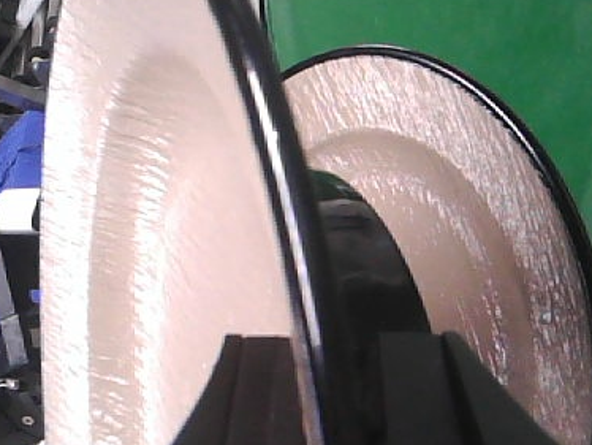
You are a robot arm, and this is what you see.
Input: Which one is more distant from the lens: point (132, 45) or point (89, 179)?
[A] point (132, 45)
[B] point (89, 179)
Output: B
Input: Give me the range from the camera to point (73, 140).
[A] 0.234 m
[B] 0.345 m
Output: A
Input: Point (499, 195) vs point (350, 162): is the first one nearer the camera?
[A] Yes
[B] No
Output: A
